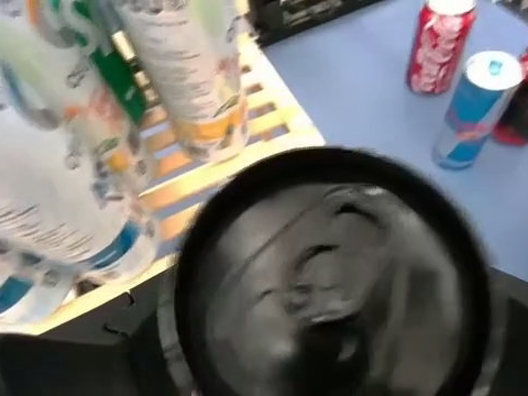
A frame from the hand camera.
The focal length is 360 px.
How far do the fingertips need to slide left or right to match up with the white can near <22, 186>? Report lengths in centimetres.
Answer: left: 11.3 cm
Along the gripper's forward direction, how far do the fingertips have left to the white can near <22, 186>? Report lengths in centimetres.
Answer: around 3.1 cm
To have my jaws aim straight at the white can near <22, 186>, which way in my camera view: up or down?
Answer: up
